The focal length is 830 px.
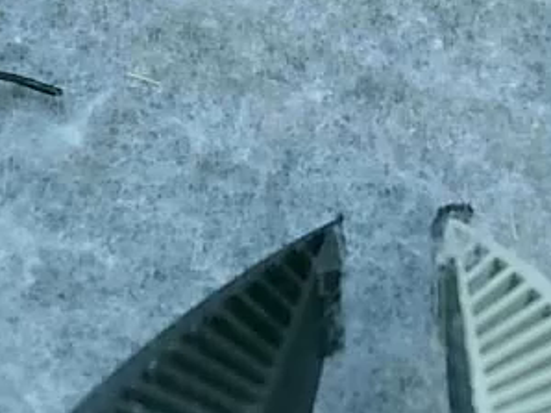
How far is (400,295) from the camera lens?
0.136 metres

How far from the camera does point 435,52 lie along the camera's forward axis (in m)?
0.132

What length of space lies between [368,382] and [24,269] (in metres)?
0.065

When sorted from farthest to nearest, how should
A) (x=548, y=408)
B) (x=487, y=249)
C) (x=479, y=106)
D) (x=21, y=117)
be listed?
(x=21, y=117)
(x=479, y=106)
(x=487, y=249)
(x=548, y=408)

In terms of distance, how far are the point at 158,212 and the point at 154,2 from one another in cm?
3.6

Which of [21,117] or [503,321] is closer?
[503,321]

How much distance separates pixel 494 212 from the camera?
0.130 metres

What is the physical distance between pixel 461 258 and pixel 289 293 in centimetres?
2.4

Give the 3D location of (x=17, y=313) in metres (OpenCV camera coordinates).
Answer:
(-0.046, 0.019, 0.158)

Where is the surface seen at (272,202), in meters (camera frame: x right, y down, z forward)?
(0.000, -0.001, 0.142)

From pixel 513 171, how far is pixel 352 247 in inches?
1.14

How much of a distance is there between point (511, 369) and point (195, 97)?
0.077 meters

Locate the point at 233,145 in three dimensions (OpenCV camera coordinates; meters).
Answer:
(-0.007, -0.010, 0.143)

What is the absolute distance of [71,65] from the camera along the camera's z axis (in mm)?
152

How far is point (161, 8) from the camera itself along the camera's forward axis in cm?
14.6

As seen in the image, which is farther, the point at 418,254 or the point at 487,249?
the point at 418,254

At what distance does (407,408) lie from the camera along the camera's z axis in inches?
5.38

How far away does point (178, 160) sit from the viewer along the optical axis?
0.147 metres

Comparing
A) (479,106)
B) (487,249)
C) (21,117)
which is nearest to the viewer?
(487,249)

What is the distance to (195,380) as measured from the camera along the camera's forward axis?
0.098 metres

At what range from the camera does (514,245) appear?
0.426ft

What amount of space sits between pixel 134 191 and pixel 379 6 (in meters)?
0.054

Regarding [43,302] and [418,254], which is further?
[43,302]
